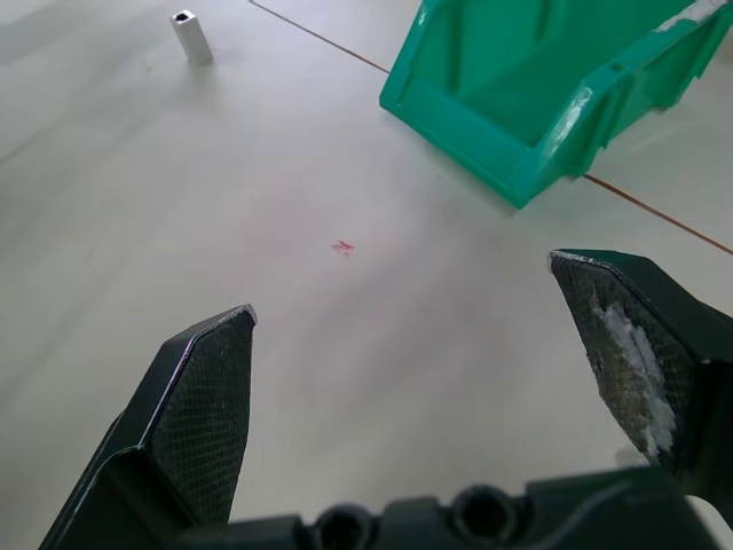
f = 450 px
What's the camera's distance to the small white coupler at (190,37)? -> about 35.8 cm
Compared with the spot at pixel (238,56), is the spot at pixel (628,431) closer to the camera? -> yes
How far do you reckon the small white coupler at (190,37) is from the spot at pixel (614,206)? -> about 33.5 cm
